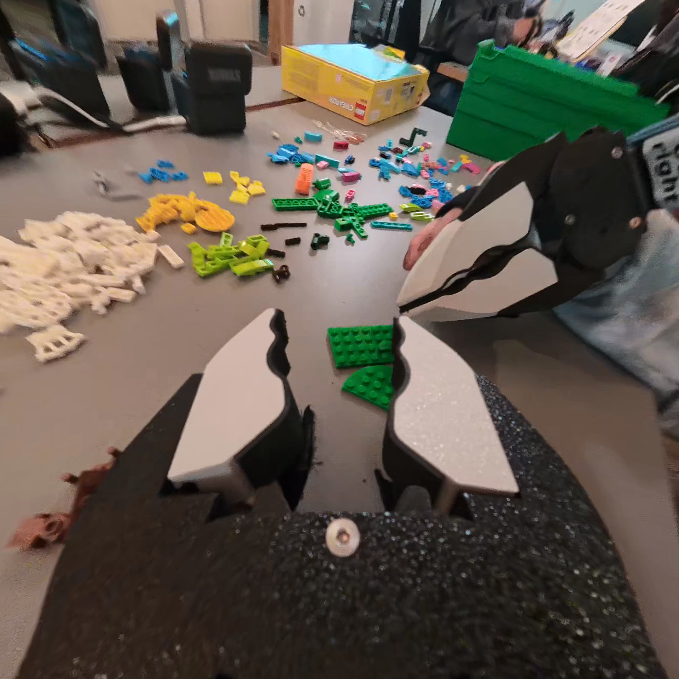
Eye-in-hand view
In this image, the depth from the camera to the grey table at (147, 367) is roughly 0.167 metres.
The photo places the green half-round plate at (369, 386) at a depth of 0.185 metres.
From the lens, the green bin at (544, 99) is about 0.435 metres away.
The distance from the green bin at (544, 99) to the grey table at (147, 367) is 0.631 metres.
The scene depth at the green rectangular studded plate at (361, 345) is 0.201 metres.
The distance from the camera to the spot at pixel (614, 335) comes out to 0.250 metres.
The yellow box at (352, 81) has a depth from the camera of 0.470 metres.
